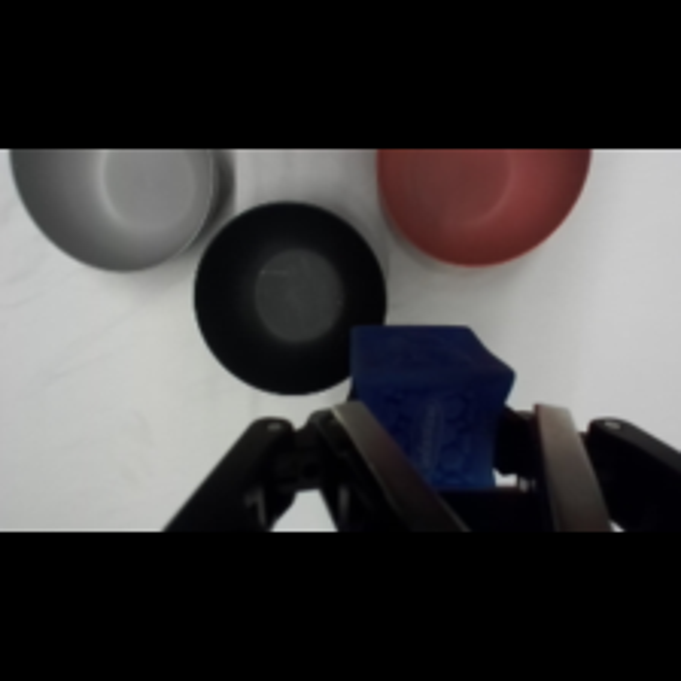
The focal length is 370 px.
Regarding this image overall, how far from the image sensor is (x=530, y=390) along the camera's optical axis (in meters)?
0.407

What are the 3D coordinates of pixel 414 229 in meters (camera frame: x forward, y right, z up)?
(0.351, 0.070, 0.111)

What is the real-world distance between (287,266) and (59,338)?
0.885ft

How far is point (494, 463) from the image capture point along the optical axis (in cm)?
13.4

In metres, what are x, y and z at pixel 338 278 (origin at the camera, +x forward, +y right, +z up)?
(0.381, -0.003, 0.070)

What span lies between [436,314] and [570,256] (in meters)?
0.145

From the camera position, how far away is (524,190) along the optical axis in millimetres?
351

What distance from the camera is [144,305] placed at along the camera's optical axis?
0.398 m

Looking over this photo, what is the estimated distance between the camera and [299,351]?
1.292 ft

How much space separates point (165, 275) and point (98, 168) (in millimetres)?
117

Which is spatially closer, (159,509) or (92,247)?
(92,247)

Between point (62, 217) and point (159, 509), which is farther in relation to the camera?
point (159, 509)

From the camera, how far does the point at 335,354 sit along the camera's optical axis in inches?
14.81

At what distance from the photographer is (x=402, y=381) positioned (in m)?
0.126

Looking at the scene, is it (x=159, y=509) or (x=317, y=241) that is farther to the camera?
(x=159, y=509)

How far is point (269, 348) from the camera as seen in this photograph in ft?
1.275
